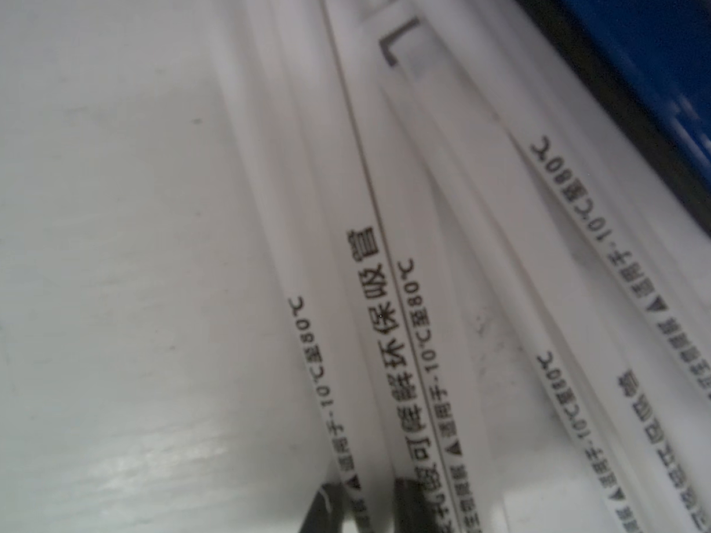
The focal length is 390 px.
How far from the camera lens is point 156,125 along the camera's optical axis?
7.4 centimetres

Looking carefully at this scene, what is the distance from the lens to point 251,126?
73mm

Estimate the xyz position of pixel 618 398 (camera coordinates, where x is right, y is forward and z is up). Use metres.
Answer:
(0.056, 0.082, -0.026)

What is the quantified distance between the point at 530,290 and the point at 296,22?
0.066 meters

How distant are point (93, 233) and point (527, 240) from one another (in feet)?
0.279

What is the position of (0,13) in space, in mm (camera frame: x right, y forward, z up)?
(-61, 68, 40)

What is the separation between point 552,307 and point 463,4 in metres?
0.056

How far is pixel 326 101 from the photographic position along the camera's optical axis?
7.4cm

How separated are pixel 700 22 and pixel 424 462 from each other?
0.093 meters

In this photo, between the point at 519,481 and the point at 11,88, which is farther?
the point at 519,481

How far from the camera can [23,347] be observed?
3.13 inches

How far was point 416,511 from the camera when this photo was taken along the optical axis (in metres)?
0.079

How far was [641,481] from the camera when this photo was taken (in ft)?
0.285

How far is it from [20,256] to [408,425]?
84mm

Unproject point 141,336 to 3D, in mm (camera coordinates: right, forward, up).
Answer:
(-44, 81, -14)

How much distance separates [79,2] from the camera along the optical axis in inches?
2.72

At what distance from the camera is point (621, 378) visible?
8.1 cm

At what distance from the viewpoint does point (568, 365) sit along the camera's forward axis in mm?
83
